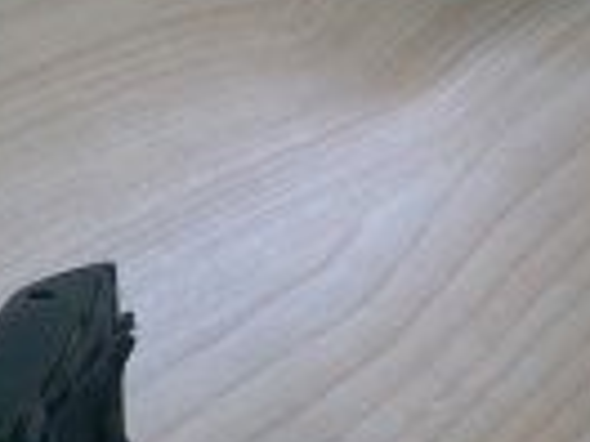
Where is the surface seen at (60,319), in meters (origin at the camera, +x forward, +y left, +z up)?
(0.091, 0.022, -0.009)

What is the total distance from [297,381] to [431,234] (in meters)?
0.04

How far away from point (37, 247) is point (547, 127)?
106 millimetres

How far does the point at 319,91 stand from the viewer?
0.638ft

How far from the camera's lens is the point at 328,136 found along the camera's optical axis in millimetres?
191

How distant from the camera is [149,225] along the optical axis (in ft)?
0.57

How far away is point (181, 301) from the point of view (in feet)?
0.56

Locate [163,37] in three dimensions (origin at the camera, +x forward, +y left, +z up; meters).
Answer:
(0.191, 0.025, 0.035)

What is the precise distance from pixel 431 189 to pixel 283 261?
0.113ft

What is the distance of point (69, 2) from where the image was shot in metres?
0.19

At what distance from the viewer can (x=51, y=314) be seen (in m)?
0.09

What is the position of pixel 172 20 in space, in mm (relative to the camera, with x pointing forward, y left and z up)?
(193, 24, 38)

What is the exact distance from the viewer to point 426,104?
19.9cm

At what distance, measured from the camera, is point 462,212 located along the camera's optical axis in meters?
0.19

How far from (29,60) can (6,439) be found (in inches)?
4.88

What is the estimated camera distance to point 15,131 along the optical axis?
17.5 cm
